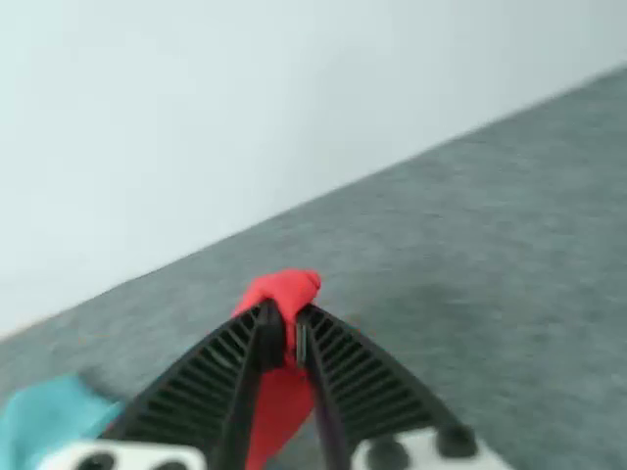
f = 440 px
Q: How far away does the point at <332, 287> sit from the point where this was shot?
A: roughly 38.4 cm
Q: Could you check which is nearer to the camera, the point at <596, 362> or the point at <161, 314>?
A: the point at <596, 362>
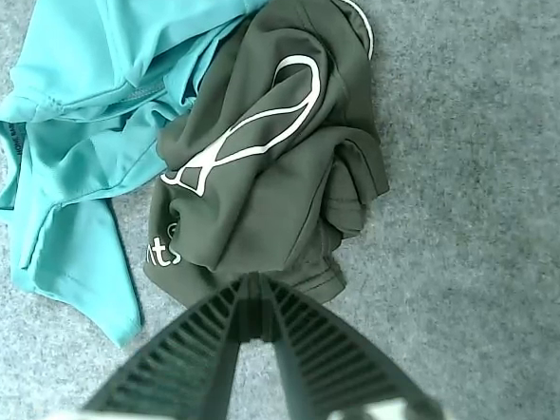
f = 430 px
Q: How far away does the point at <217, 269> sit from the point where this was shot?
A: roughly 21.3 cm
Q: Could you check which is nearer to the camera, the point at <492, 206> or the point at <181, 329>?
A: the point at <181, 329>
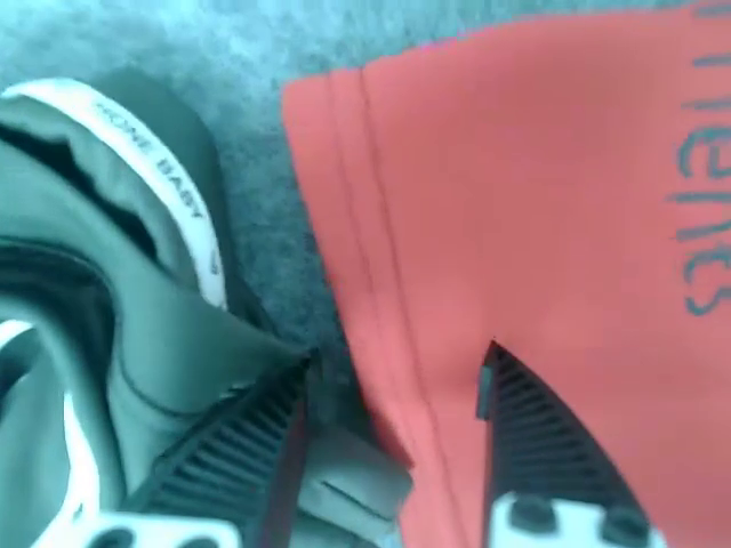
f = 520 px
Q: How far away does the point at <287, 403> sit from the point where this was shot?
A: roughly 11.3 cm
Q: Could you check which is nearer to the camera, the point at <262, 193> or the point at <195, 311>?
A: the point at <195, 311>
